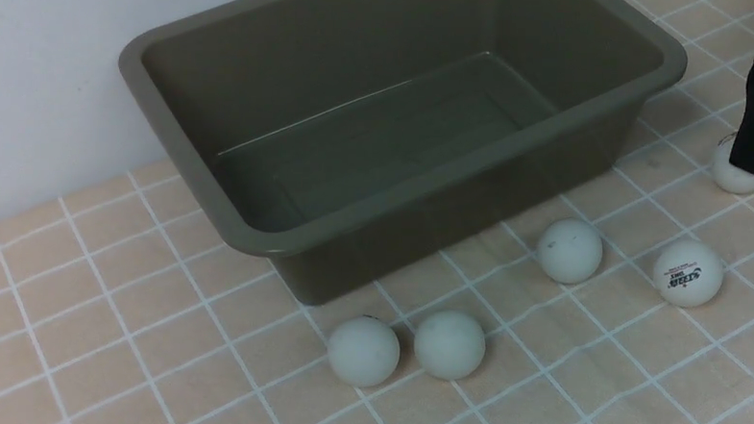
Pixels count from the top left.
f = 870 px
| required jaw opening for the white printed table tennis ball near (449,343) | 3.8 cm |
